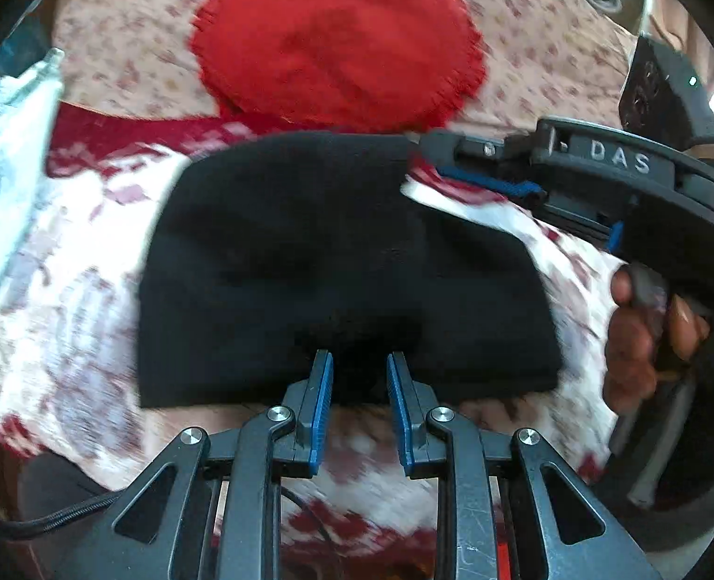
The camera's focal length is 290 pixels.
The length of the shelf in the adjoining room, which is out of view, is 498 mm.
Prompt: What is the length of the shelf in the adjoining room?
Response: 498 mm

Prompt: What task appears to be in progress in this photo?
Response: A piece of black fabric appears to be being folded or arranged with grippers.

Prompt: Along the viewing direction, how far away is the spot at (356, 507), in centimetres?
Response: The spot at (356, 507) sits 13.7 cm from the camera.

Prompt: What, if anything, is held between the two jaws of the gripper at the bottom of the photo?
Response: Nothing

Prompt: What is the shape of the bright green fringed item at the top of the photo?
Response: The fringed item at the top is red rather than green, and it appears rounded.

